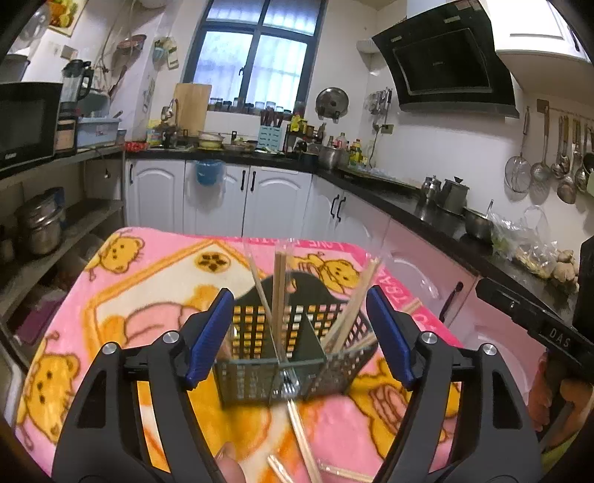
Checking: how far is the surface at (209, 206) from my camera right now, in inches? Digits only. 54.8
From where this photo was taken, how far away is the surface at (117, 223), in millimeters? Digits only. 1200
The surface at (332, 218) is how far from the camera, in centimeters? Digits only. 119.9
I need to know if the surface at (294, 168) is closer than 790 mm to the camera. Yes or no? no
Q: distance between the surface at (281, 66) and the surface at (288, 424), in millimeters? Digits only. 2333
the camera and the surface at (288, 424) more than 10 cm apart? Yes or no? yes
